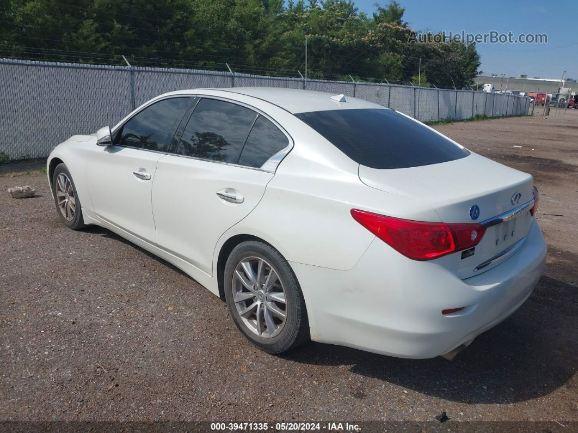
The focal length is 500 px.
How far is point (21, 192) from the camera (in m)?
6.96
